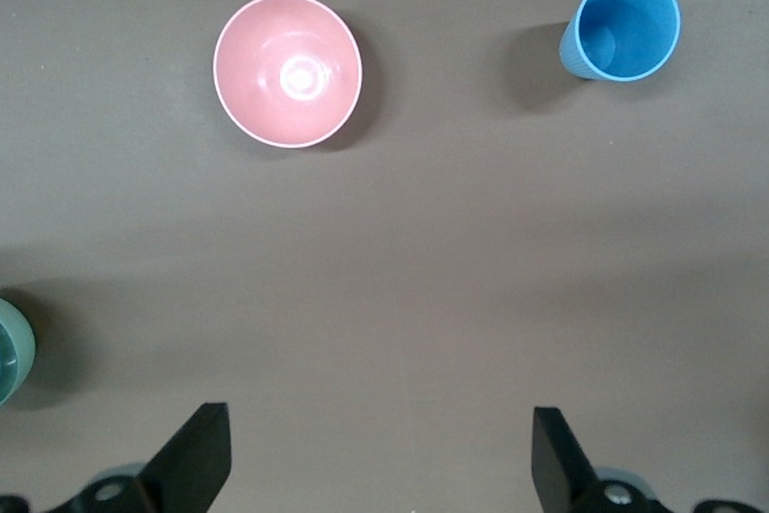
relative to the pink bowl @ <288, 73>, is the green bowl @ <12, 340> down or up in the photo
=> down
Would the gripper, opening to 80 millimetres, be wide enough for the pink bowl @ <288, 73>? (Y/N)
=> N
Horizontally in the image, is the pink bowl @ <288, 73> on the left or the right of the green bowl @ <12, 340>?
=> right
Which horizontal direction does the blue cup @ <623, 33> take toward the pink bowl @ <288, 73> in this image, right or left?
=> left
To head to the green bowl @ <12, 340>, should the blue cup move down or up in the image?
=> down
